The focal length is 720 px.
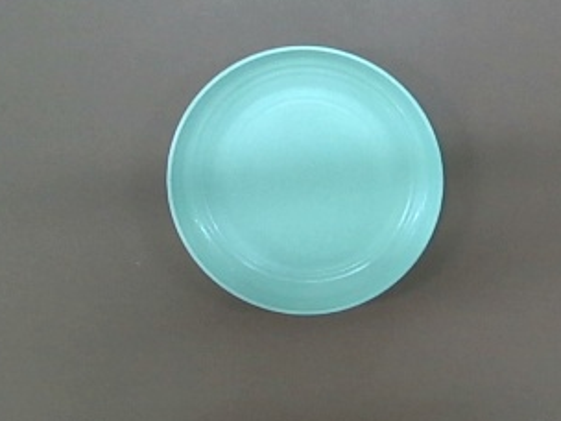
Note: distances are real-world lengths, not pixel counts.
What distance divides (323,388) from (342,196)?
0.160 m

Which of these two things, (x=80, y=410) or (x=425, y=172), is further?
(x=80, y=410)

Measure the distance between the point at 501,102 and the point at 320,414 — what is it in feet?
0.939

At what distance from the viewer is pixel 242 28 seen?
0.517m

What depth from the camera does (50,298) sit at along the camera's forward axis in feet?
1.897

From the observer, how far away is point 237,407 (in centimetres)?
59.0

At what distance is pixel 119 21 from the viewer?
52.3 cm

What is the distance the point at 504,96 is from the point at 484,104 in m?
0.016

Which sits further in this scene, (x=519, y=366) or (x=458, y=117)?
(x=519, y=366)

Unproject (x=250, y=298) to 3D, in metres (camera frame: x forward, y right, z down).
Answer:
(0.540, -0.021, 0.064)

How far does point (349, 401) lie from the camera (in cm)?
58.2

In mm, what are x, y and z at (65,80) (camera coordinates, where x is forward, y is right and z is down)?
(536, -155, -95)

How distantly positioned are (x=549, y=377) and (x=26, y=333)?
41.5 centimetres

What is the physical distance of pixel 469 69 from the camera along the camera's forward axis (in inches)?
20.14

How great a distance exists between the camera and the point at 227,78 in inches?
20.00

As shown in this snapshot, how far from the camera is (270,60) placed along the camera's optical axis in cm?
50.2

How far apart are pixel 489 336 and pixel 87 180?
33.3 cm

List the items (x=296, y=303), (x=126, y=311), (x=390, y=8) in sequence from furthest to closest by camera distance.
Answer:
(x=126, y=311) → (x=296, y=303) → (x=390, y=8)

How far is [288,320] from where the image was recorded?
0.569 meters

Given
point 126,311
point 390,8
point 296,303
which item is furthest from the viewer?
point 126,311

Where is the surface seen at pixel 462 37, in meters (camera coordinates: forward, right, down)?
(0.507, 0.133, -0.126)

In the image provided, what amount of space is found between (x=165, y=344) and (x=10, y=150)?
187mm
